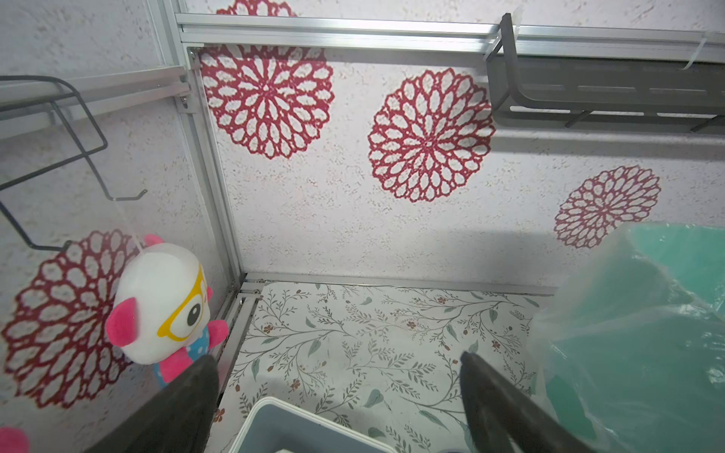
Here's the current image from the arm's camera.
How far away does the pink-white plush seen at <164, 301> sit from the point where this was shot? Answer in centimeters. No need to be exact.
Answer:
25 centimeters
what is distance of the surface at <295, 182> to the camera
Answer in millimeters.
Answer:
445 millimeters
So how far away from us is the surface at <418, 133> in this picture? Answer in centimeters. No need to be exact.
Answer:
41 centimeters
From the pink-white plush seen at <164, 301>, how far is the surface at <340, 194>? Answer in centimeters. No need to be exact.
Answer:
29 centimeters
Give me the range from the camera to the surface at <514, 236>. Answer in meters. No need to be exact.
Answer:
0.51 meters
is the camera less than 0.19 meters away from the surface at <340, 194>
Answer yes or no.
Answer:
no
